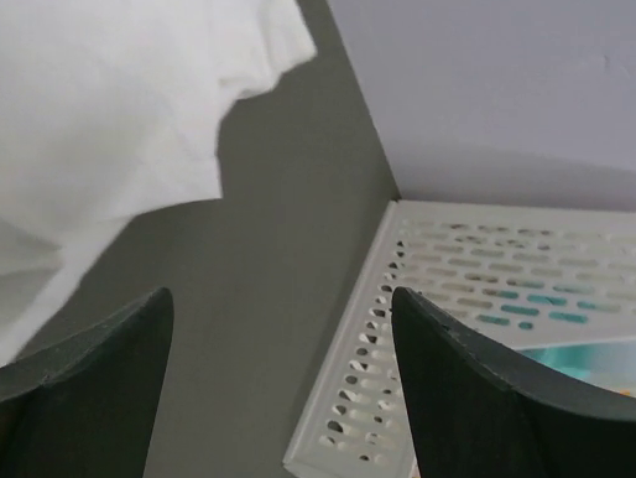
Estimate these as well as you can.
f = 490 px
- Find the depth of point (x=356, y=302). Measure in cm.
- ~42 centimeters
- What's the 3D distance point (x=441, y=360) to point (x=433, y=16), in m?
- ~0.30 meters
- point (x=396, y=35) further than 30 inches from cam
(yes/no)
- no
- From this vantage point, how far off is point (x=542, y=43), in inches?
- ~13 inches
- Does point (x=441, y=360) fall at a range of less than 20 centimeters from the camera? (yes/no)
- yes
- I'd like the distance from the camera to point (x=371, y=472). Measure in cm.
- ~33 centimeters
